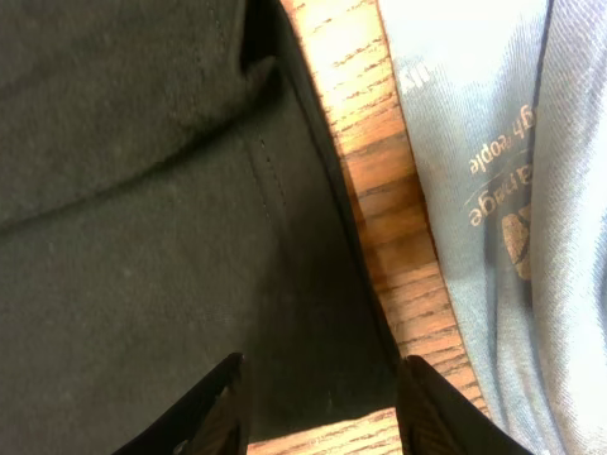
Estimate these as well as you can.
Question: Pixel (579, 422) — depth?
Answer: 9.4 cm

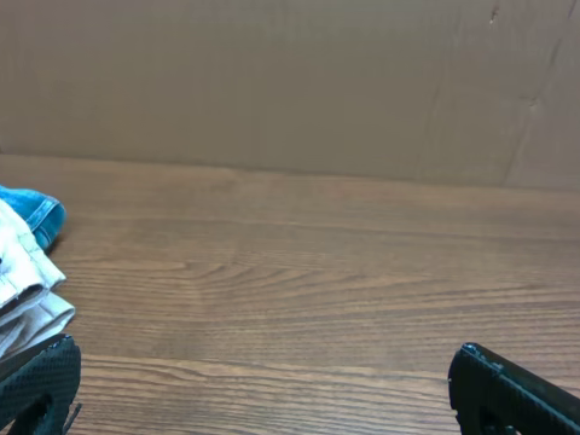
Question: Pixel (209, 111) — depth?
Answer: 57.4 cm

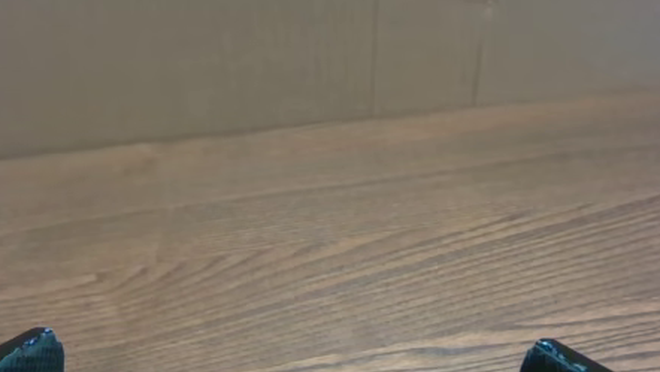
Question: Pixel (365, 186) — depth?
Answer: 49.6 cm

